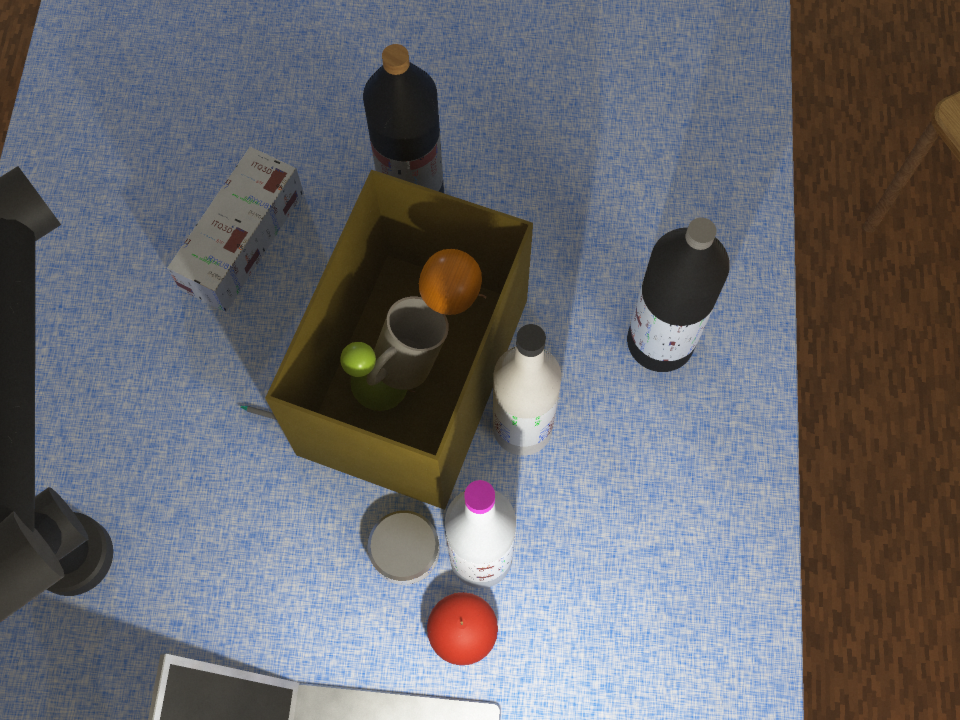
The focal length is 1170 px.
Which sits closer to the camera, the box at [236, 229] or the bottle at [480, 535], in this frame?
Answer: the bottle
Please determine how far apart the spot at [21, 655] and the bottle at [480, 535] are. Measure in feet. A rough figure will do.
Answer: roughly 2 ft
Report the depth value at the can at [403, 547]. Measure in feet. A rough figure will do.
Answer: roughly 5 ft
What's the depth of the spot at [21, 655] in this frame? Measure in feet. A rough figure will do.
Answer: roughly 5 ft
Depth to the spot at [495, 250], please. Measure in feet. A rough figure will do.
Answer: roughly 5 ft
